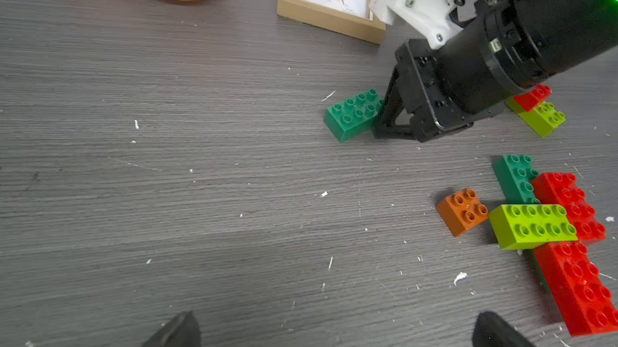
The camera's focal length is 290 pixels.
Q: If the image is read out row by row starting from the top, is the dark green lego brick @ (352, 114) reached after the loose orange-brown square brick @ (462, 211)?
A: no
Q: Setting something down next to the dark green lego brick @ (352, 114) but not between the dark green lego brick @ (352, 114) and the loose orange-brown square brick @ (462, 211), which side of the dark green lego brick @ (352, 114) should it go, left or right?
A: left
Q: To find the loose orange-brown square brick @ (462, 211) in a copy of this photo rotated 180 degrees, should you look on the right or left?
A: left
Q: Should a centred tool travel towards or away from the left side of the frame to grab the lime brick @ (533, 226)?
A: away from
Q: If this image were displayed mirrored, would the lime brick @ (533, 226) show up on the left or right half?
A: left
